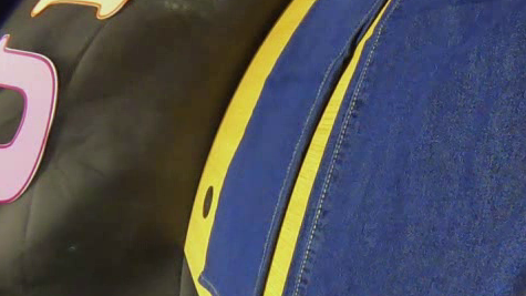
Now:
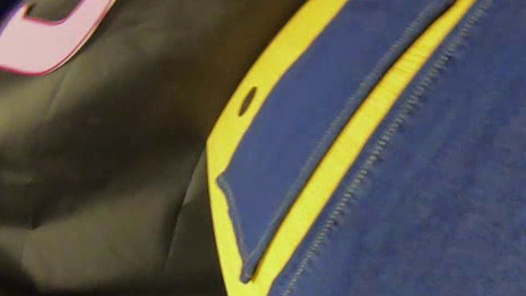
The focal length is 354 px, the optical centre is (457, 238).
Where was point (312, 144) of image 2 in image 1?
[268, 218]
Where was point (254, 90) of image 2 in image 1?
[210, 189]
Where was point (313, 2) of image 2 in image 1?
[239, 93]
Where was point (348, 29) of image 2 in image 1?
[272, 108]
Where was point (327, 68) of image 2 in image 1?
[263, 147]
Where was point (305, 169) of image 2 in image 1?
[268, 242]
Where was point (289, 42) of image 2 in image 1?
[228, 136]
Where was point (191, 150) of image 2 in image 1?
[171, 262]
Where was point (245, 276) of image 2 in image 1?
out of view
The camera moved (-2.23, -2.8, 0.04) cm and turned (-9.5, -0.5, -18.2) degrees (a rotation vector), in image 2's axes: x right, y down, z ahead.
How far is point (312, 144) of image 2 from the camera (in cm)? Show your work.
In image 1: (268, 218)
Lens distortion: too large to triangulate
Depth ≈ 28.8 cm
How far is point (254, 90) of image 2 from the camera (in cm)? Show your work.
In image 1: (210, 189)
Lens distortion: too large to triangulate
Depth ≈ 50.8 cm
